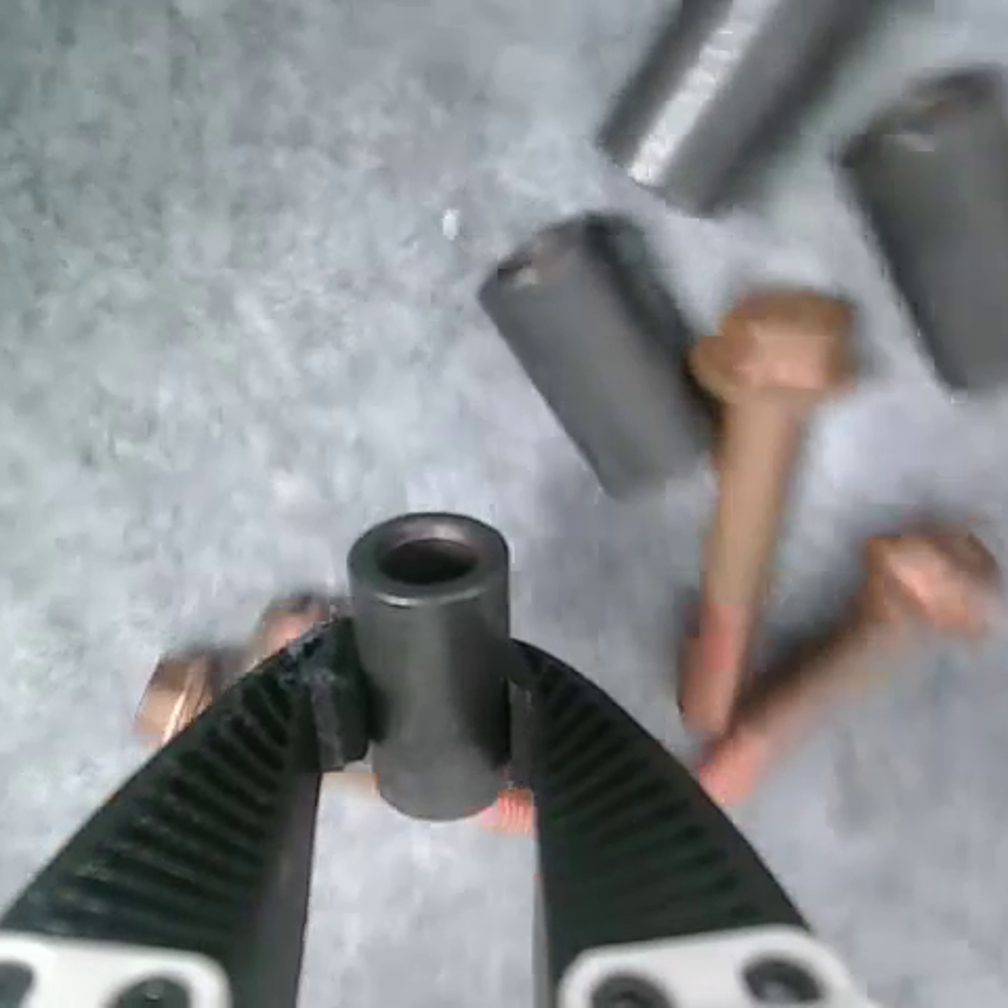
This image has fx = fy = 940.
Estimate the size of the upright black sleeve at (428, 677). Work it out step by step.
Real size ≈ 4.3 cm
Opposite edges: (428, 513), (428, 820)
Size in the image = 820 − 513 = 307 px
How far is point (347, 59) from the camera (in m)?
0.115
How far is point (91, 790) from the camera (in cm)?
19.3
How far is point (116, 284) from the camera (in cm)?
13.4
